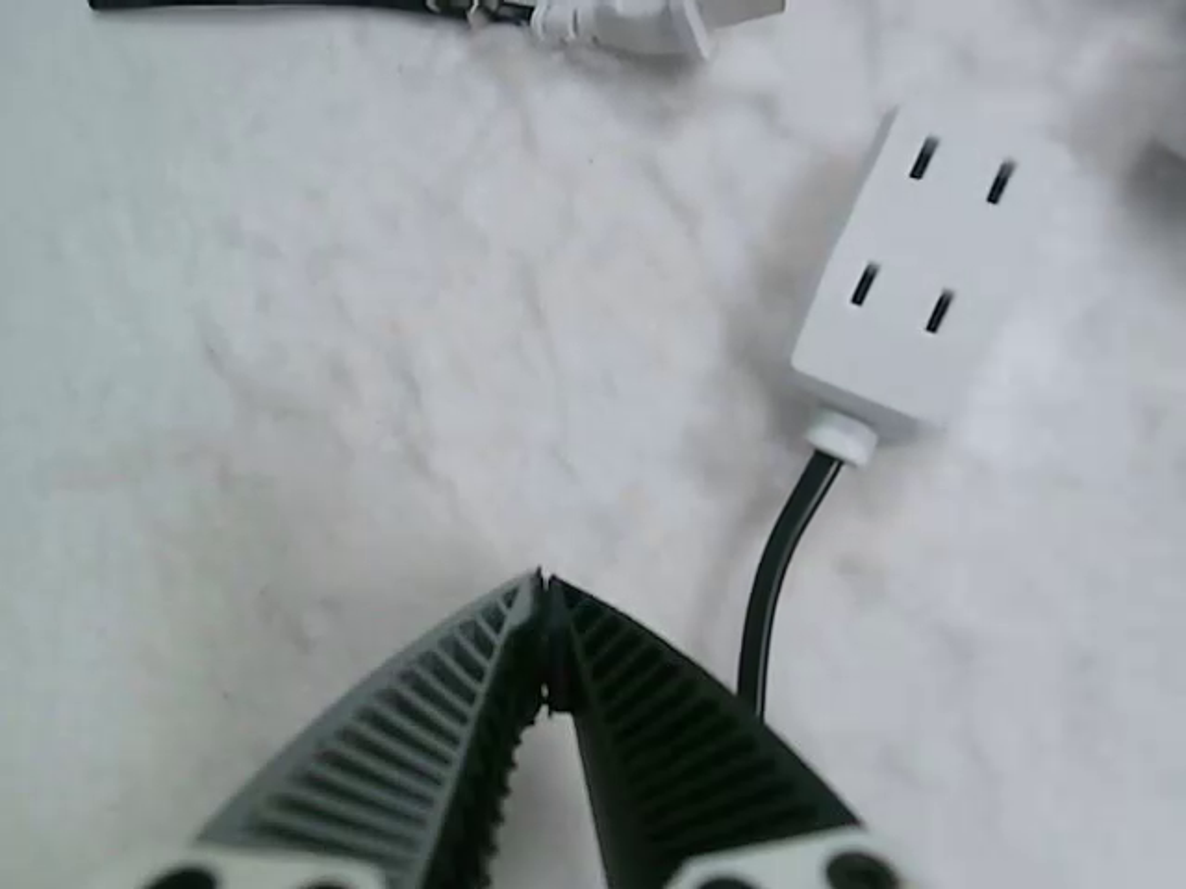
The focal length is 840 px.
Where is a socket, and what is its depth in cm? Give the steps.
Location: (918, 260)
Edges: (870, 422), (994, 123)
Apparent size = sqrt((994 - 870)^2 + (422 - 123)^2) = 324 px
Actual size ≈ 4.6 cm
Depth = focal length * actual size / apparent size = 840 * 4.6 / 324 = 11.9 cm
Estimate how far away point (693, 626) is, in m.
0.142
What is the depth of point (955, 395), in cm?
11.8
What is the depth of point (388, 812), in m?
0.086
